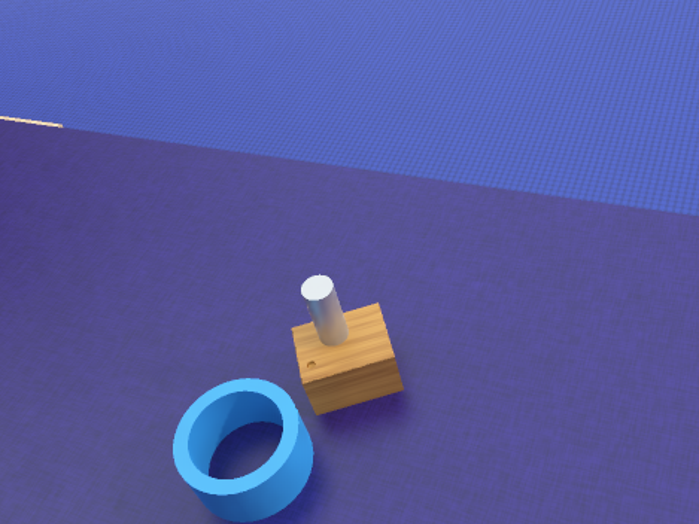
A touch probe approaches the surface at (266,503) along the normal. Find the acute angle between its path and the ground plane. Roughly 0°.
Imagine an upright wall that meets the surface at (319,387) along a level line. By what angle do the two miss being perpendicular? Roughly 89°.
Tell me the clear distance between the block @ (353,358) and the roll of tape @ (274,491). Roughly 0.5 inches.
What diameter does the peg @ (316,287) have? Roughly 1.0 inches.
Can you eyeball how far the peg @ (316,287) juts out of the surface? Roughly 2.4 inches.
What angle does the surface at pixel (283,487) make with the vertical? Roughly 0°.
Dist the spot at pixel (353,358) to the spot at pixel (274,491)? Roughly 4.7 inches.
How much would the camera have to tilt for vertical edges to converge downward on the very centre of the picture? Roughly 43°.
